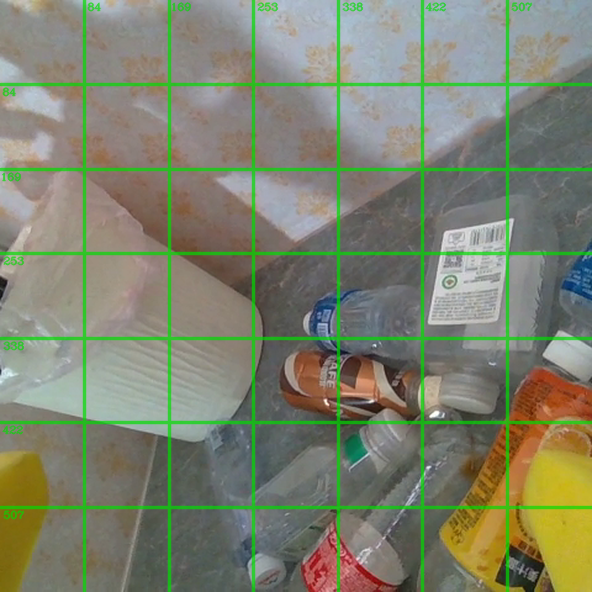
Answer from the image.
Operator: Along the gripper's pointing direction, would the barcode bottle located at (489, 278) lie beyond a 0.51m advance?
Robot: no
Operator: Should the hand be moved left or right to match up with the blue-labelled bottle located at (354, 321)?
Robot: Right!
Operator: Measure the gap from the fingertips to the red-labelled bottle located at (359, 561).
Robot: That's about 0.284m.
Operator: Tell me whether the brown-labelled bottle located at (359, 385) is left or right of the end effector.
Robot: Looks like right.
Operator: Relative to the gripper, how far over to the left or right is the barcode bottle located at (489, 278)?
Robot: Should be 0.151m right.
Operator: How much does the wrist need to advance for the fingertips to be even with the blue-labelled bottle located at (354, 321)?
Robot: About 0.302m.
